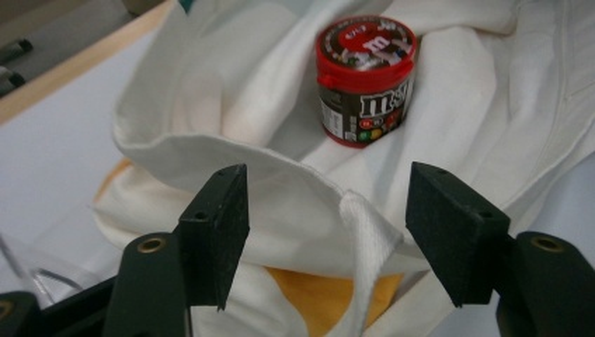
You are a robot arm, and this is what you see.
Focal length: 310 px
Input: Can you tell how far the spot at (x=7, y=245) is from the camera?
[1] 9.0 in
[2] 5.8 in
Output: [1]
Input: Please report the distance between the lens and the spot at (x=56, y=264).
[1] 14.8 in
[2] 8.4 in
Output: [2]
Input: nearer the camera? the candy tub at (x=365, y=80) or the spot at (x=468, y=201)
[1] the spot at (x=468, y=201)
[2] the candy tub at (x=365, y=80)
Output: [1]
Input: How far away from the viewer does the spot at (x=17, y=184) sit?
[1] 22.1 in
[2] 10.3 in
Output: [2]
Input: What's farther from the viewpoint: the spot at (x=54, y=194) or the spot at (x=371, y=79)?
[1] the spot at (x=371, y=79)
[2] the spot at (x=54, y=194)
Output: [2]
